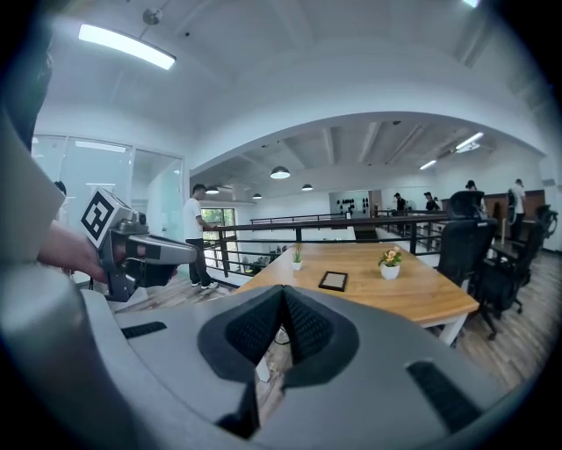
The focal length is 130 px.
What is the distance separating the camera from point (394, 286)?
0.433 m

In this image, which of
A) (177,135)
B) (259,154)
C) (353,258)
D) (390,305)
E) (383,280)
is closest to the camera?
(390,305)

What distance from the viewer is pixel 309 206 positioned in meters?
6.071

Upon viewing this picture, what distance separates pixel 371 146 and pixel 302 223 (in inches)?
170.32

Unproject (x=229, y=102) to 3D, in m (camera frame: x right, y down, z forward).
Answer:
(-0.932, -2.092, 1.764)

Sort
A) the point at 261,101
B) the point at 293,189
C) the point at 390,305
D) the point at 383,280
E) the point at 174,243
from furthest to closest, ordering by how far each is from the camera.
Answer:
1. the point at 293,189
2. the point at 261,101
3. the point at 383,280
4. the point at 390,305
5. the point at 174,243

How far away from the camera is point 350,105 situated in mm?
1098

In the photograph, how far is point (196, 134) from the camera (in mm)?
2150

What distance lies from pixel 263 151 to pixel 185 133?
2.610 m

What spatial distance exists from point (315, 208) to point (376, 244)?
16.729 ft

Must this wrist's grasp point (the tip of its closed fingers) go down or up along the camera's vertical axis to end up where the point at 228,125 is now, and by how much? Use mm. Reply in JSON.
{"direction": "up", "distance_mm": 1612}

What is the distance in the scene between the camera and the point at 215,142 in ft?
6.240

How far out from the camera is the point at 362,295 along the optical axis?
43.0cm

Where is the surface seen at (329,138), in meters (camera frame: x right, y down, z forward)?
(1.469, -2.616, 3.643)

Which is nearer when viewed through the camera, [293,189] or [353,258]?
[353,258]

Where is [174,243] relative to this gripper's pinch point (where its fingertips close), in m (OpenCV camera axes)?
(-0.145, -0.023, 0.048)

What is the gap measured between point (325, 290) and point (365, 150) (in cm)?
538.5

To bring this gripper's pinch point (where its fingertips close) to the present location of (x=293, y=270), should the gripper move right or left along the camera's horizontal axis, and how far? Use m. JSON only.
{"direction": "right", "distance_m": 0.070}

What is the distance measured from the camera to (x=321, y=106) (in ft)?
4.014

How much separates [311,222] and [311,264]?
701 mm

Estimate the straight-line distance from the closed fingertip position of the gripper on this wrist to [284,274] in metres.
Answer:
0.634

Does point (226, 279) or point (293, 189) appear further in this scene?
point (293, 189)

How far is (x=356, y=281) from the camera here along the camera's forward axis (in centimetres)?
53.4

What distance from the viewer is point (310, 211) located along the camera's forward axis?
608.2cm

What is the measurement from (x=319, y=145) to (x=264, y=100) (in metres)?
3.128

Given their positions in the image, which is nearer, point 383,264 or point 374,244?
point 383,264

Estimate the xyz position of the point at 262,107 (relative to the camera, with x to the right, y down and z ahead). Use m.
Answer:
(-0.280, -1.606, 1.519)
